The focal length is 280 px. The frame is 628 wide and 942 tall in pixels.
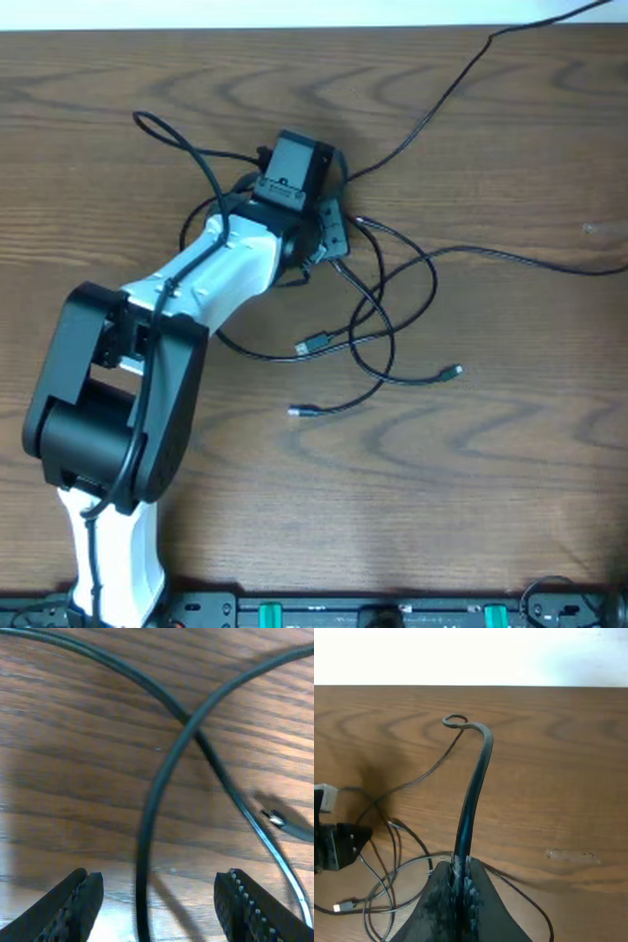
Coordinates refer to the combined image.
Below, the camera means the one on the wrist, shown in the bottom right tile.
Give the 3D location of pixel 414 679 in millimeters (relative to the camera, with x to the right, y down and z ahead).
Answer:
(-118, -221, 581)

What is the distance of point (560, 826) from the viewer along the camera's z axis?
0.47 m

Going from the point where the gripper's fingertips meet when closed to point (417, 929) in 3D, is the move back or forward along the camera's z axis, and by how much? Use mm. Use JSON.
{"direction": "back", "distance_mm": 39}

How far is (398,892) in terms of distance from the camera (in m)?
0.49

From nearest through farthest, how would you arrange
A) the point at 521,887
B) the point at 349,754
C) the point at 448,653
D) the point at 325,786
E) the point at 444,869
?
the point at 444,869, the point at 325,786, the point at 521,887, the point at 448,653, the point at 349,754

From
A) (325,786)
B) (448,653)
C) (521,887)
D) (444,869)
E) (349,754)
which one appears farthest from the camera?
(349,754)

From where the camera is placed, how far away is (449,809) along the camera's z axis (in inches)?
20.26

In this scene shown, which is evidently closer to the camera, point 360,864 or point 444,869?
point 444,869

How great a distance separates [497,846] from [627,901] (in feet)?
0.67

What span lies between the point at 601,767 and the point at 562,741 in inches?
3.09

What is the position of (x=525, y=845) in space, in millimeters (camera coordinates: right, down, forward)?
(89, 100, 475)

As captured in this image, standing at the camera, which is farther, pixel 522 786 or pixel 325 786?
pixel 522 786

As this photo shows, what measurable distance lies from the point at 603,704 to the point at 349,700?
1.728ft

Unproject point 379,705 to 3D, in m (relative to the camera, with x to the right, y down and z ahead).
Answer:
(-0.201, -0.172, 0.605)

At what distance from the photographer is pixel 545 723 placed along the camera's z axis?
1.728 ft

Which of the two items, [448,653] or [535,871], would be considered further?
[448,653]

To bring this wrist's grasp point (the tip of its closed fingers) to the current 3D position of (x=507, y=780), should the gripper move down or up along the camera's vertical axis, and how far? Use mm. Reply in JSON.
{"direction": "up", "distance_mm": 43}

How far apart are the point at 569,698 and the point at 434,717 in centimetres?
26.0

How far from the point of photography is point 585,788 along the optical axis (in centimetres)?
48.4

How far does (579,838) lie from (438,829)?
0.777 feet

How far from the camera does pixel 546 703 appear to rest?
1.763ft

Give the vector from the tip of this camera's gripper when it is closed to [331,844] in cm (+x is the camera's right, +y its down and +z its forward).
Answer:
(-20.0, 5.4, 30.9)

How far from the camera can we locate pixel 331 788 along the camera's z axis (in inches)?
17.13

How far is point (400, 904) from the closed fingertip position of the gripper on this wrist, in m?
0.44

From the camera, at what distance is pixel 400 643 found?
486 millimetres

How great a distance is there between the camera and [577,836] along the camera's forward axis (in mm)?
465

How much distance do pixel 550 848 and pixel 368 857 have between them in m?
0.32
